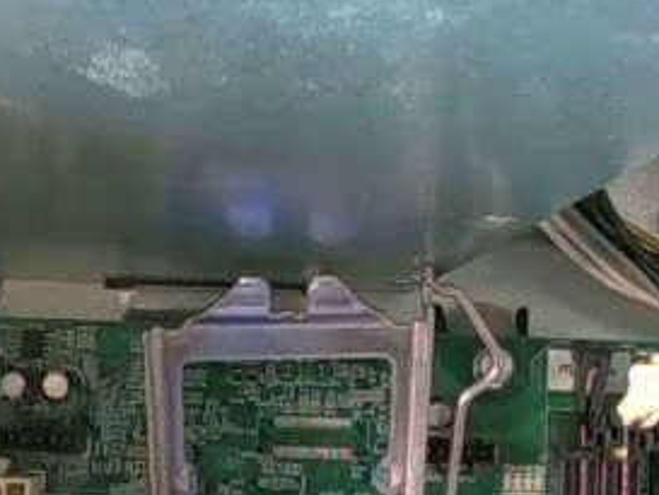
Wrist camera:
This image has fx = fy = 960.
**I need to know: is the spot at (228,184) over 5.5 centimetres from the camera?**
Yep

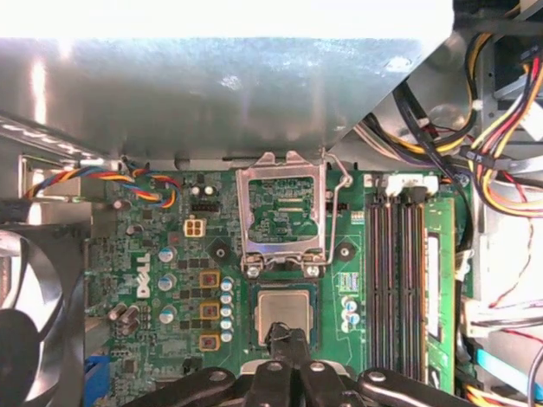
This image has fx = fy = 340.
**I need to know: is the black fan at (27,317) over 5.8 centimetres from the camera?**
Yep

